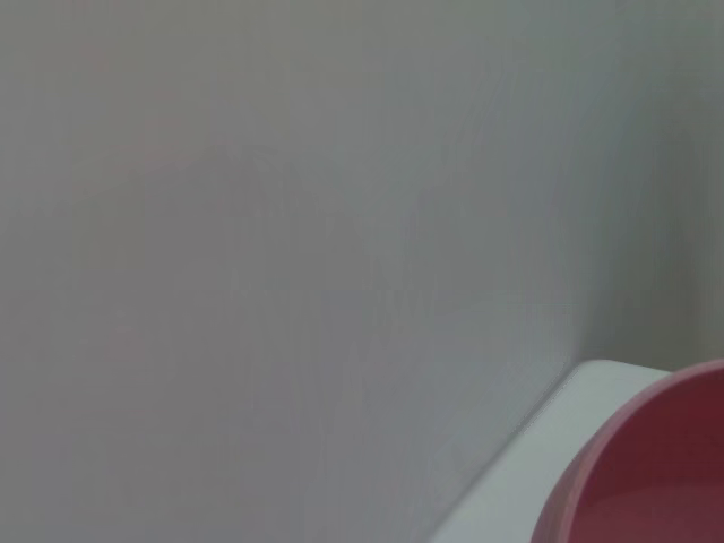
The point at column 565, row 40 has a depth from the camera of five hundred sixty-eight millimetres.
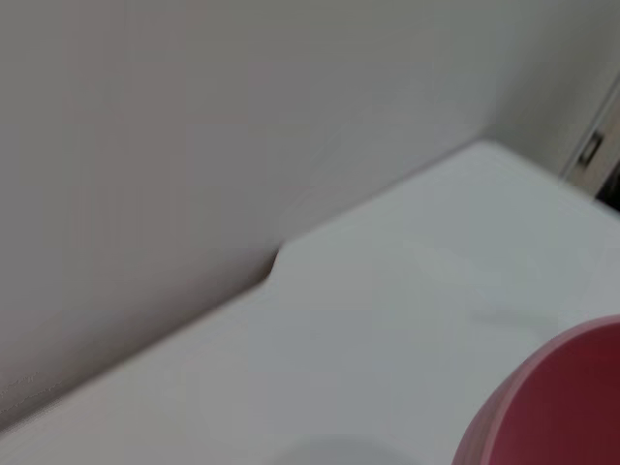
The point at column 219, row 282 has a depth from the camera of four hundred fifty millimetres.
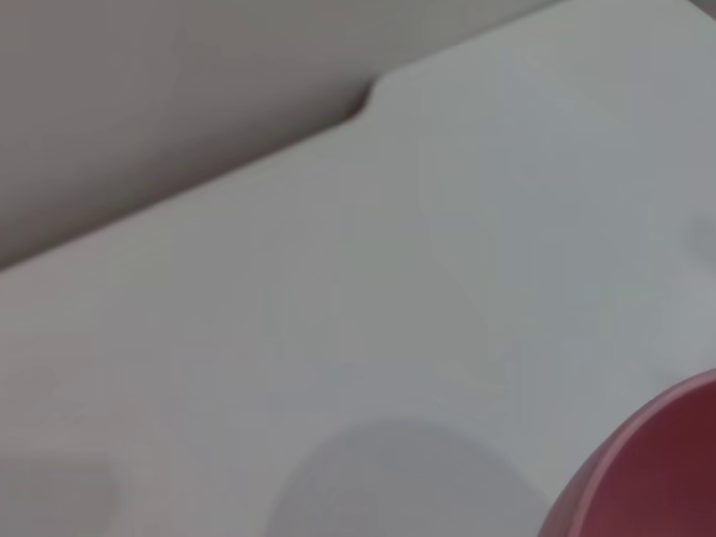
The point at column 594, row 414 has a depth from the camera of three hundred eighty-six millimetres.
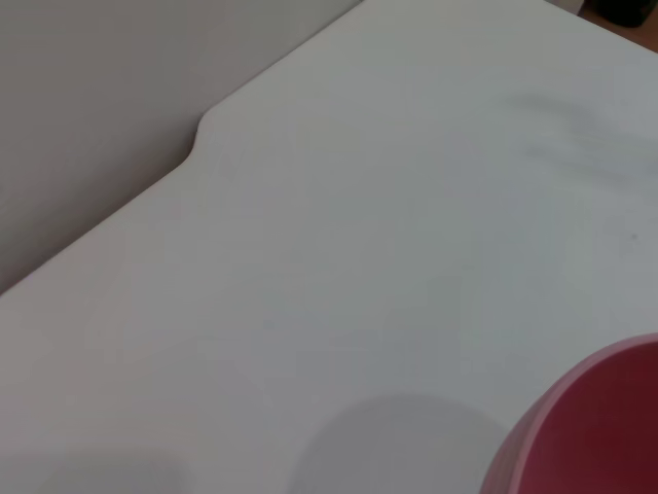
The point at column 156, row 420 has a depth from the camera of three hundred nine millimetres.
